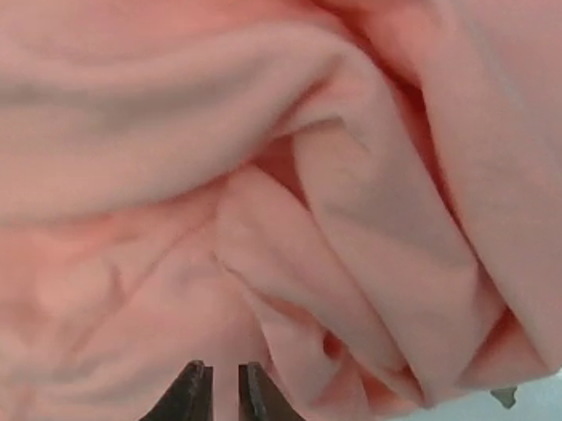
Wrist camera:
Input: Does the pink cloth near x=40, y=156 lie on the left-hand or right-hand side of the gripper?
Output: Easy: left.
Input: So how far away from us is the pink cloth in this picture?
Output: That's 0.175 m.
